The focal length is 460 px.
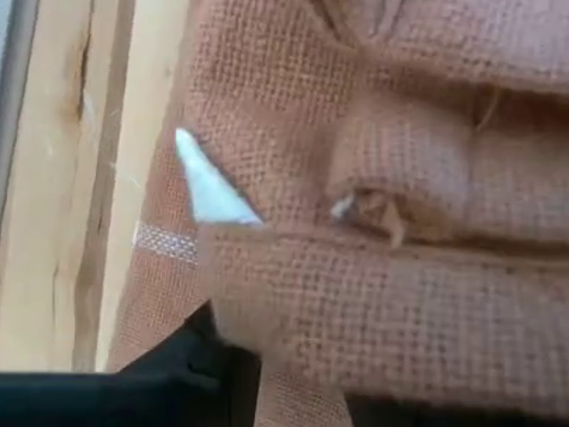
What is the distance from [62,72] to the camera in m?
0.14

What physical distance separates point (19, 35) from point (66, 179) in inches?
2.15

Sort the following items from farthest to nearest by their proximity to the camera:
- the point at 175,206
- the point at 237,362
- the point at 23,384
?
the point at 175,206, the point at 237,362, the point at 23,384

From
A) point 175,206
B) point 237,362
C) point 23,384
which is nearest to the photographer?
point 23,384

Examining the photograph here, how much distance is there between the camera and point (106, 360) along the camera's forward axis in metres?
0.13

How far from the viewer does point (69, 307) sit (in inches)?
5.26

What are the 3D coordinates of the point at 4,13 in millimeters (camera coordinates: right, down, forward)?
(-96, -69, 149)

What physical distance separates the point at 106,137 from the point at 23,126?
0.04 metres

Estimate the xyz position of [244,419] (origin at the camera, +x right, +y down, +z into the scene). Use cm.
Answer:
(-0.6, 3.2, 7.2)

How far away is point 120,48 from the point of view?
0.13m

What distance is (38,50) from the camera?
0.470ft

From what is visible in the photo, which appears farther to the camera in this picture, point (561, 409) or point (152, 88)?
point (152, 88)

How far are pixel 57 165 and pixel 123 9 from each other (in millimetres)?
52

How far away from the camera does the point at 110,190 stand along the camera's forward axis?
13.2 cm

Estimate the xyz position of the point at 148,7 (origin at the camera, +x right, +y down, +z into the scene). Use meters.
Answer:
(-0.040, -0.060, 0.129)

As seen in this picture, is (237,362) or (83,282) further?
(83,282)

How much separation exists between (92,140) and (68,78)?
0.075 ft

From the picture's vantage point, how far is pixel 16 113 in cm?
14.7

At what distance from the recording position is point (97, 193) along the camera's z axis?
0.438 feet

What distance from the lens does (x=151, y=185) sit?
12.5cm

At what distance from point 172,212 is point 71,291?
0.04 metres
